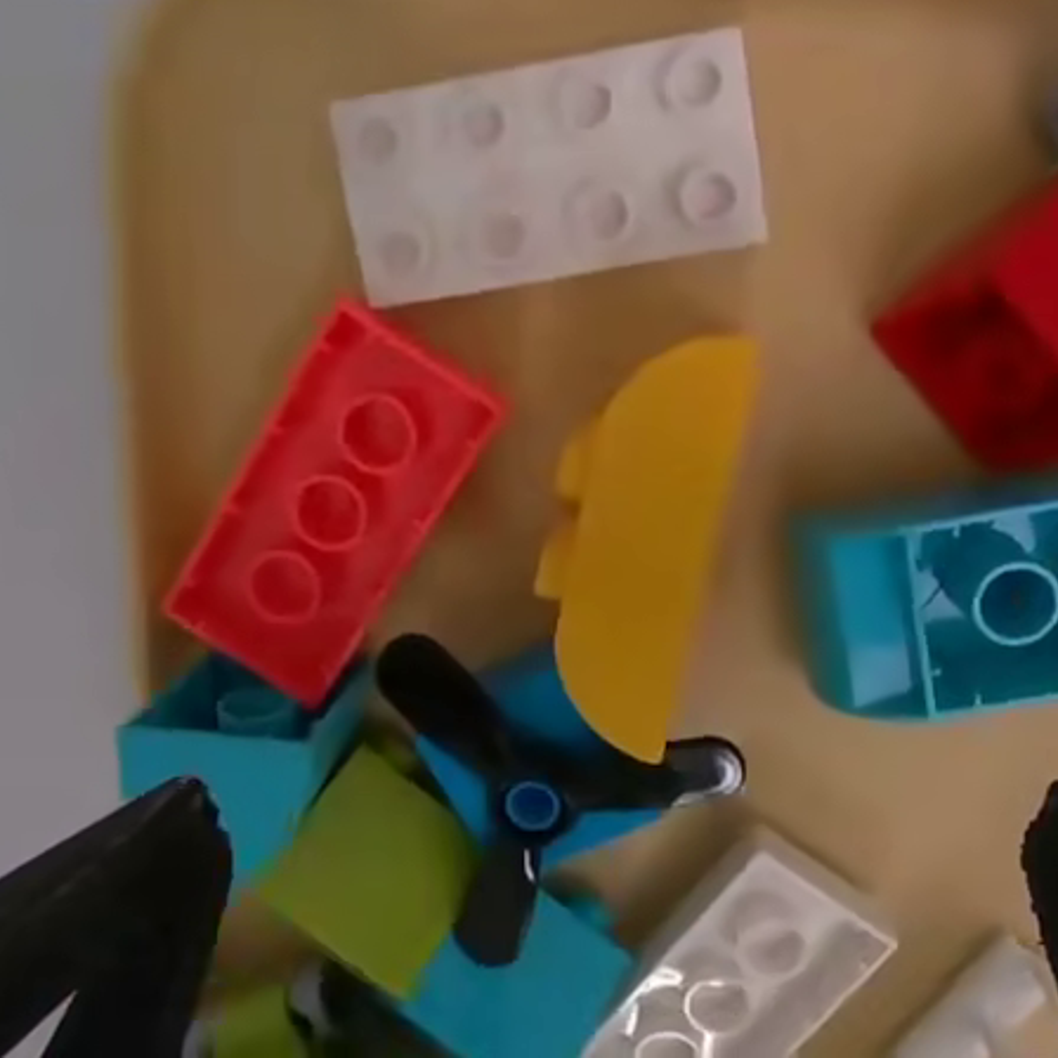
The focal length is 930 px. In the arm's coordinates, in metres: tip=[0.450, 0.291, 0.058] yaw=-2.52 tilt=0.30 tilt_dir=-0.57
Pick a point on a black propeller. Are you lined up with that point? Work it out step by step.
Black propeller: at (527, 811)
Spot straight below the gripper: (652, 677)
Error right in the image ≈ -0.021 m
Error up in the image ≈ -0.026 m
Image right, in the arm's axes = (cos(yaw), sin(yaw)) = (cos(-2.52), sin(-2.52)) = (-0.813, -0.582)
Image up, in the arm's axes = (-sin(yaw), cos(yaw)) = (0.582, -0.813)
Move = error right × image right + error up × image up = -0.021 × (-0.813, -0.582) + (-0.026) × (0.582, -0.813) = (0.002, 0.033) m
Goal = tip + move = (0.450, 0.291) + (0.002, 0.033) = (0.452, 0.324) m
Distance to move = √(0.002² + 0.033²) = 0.033 m
Lined up (within 0.02 m)? 0.033 ≥ 0.02, so no
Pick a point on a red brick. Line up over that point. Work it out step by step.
Red brick: at (329, 504)
Spot straight below the gripper: (652, 677)
Error right in the image ≈ -0.058 m
Error up in the image ≈ 0.022 m
Image right, in the arm's axes = (cos(yaw), sin(yaw)) = (cos(-2.52), sin(-2.52)) = (-0.813, -0.582)
Image up, in the arm's axes = (-sin(yaw), cos(yaw)) = (0.582, -0.813)
Move = error right × image right + error up × image up = -0.058 × (-0.813, -0.582) + 0.022 × (0.582, -0.813) = (0.060, 0.016) m
Goal = tip + move = (0.450, 0.291) + (0.060, 0.016) = (0.510, 0.307) m
Distance to move = √(0.060² + 0.016²) = 0.062 m
Already lined up (within 0.02 m)? 0.062 ≥ 0.02, so no
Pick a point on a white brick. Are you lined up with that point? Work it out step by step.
White brick: at (551, 161)
Spot straight below the gripper: (652, 677)
Error right in the image ≈ -0.018 m
Error up in the image ≈ 0.078 m
Image right, in the arm's axes = (cos(yaw), sin(yaw)) = (cos(-2.52), sin(-2.52)) = (-0.813, -0.582)
Image up, in the arm's axes = (-sin(yaw), cos(yaw)) = (0.582, -0.813)
Move = error right × image right + error up × image up = -0.018 × (-0.813, -0.582) + 0.078 × (0.582, -0.813) = (0.060, -0.053) m
Goal = tip + move = (0.450, 0.291) + (0.060, -0.053) = (0.510, 0.238) m
Distance to move = √(0.060² + (-0.053)²) = 0.080 m
Lined up (within 0.02 m)? 0.080 ≥ 0.02, so no
